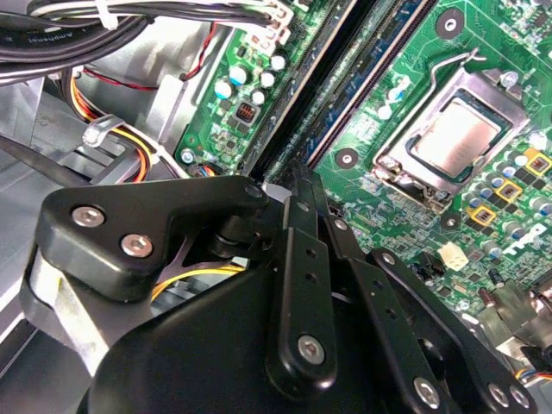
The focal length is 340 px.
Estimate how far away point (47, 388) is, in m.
0.167
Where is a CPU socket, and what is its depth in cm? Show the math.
Pixel: (464, 121)
Edge pixels: (412, 198), (497, 70)
Span in pixels = √((497 - 412)² + (198 - 70)²) = 154 px
Actual span ≈ 7.3 cm
Distance from the camera = focal length · actual span / span in pixels = 340 · 7.3 / 154 = 16.1 cm
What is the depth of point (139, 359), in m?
0.056
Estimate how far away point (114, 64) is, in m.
0.178
